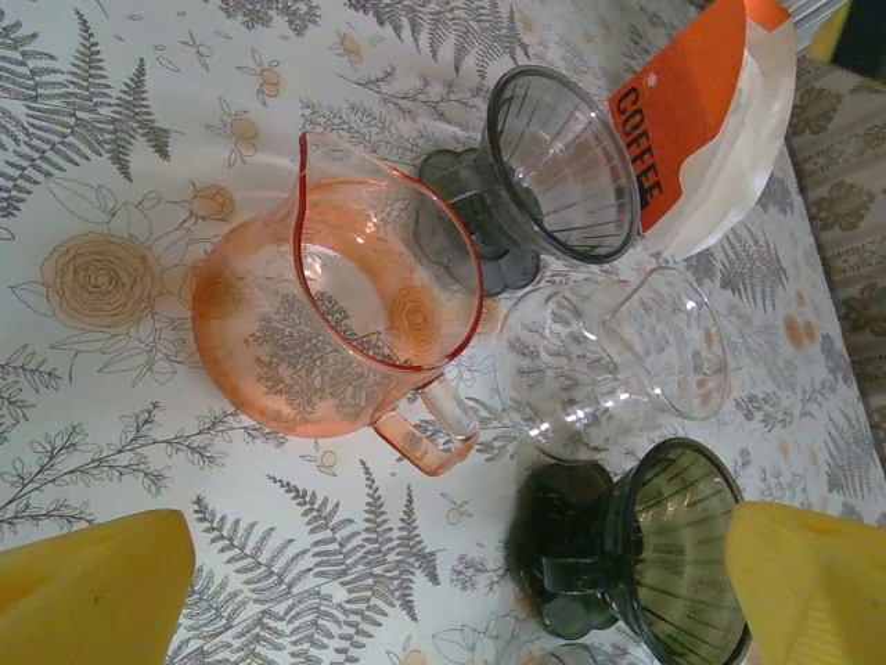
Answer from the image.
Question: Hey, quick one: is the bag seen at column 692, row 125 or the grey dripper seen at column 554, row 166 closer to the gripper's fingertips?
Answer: the grey dripper

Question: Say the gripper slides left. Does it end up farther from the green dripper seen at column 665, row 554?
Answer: yes

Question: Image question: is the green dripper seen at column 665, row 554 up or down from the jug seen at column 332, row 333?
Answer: down

